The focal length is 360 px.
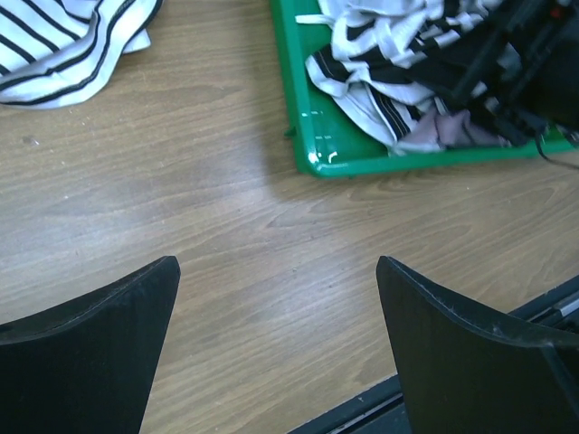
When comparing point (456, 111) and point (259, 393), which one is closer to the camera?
point (259, 393)

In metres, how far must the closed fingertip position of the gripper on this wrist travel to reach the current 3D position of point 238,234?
0.175

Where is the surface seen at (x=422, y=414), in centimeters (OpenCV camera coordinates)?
(3.7, 5.5, 10.0)

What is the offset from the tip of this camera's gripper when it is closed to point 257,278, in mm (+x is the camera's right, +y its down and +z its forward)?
(-25, 33, 173)

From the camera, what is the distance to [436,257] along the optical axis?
0.388 m

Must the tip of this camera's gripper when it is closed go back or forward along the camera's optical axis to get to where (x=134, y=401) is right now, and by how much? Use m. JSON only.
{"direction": "back", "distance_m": 0.041}

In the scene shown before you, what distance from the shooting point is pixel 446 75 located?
11.52 inches

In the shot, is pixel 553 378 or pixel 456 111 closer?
pixel 553 378

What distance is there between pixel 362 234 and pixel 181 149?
0.191 meters

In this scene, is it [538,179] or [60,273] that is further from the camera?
[538,179]

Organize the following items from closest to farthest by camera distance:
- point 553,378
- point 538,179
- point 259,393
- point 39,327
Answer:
point 553,378 → point 39,327 → point 259,393 → point 538,179

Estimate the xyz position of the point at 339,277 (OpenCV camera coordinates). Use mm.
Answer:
(47, 55, 349)

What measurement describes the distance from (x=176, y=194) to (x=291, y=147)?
0.116 metres

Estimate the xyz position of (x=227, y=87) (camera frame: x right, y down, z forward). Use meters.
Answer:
(-0.059, -0.124, 0.326)

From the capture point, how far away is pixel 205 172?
314mm

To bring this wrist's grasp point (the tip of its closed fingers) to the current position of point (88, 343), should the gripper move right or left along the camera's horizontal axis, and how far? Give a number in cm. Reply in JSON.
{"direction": "left", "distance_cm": 4.3}

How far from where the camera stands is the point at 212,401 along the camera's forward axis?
301mm

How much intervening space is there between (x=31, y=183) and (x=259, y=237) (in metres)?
0.185

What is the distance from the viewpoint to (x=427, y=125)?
1.142ft

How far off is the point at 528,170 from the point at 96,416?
51.3cm

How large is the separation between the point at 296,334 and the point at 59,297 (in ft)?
0.651

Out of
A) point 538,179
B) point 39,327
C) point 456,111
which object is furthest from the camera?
point 538,179

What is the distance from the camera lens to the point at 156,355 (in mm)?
126

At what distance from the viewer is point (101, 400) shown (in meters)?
0.091

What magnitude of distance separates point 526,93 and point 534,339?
277 mm

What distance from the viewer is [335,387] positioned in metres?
0.339

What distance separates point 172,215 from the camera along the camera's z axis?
302 millimetres
